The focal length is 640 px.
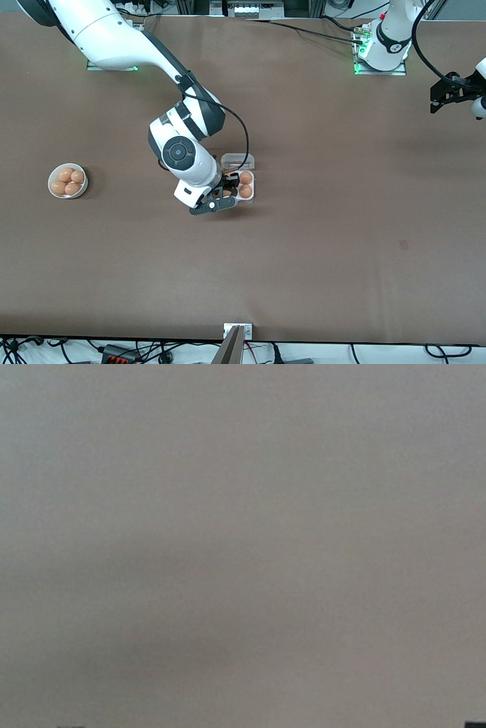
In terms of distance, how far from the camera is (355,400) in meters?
0.565

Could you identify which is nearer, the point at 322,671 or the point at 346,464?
the point at 346,464

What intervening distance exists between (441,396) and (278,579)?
229 mm

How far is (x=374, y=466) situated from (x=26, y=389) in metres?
0.324

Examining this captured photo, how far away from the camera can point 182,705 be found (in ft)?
2.126

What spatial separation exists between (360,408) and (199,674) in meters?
0.299

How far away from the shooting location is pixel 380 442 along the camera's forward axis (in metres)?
0.571

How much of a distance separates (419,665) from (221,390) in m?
0.324

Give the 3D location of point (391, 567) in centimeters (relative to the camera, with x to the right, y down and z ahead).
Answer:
(14.2, 2.1, 59.7)

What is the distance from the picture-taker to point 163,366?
0.575 meters

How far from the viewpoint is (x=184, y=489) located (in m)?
0.599

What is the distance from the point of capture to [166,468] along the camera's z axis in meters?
0.596

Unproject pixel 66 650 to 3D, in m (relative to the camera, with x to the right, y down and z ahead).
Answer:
(-0.168, 0.099, 0.646)

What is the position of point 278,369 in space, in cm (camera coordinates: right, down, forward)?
(3.2, -15.9, 56.6)

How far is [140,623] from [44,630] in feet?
0.302

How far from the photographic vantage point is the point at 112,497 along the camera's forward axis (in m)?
0.607

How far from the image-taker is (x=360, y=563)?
59.9 cm

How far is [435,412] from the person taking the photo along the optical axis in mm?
560

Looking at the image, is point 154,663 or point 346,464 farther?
point 154,663

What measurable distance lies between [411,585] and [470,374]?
8.09 inches

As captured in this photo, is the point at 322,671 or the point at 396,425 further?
the point at 322,671
